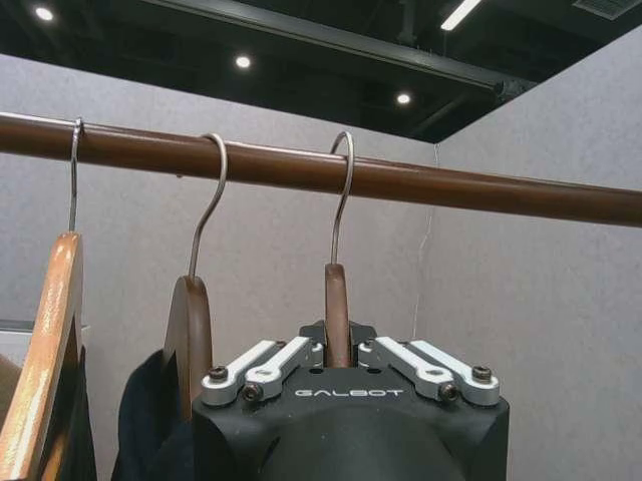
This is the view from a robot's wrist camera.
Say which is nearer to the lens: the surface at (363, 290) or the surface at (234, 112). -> the surface at (234, 112)
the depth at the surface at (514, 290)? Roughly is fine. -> 1.3 meters
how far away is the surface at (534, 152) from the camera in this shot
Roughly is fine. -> 1.2 meters
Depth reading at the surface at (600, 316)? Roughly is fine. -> 1.0 meters
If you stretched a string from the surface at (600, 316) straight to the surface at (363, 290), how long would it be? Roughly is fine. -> 0.8 meters
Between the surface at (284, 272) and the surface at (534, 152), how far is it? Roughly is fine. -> 1.0 meters
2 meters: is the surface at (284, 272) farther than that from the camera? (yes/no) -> no
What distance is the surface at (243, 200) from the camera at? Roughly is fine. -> 1.5 meters
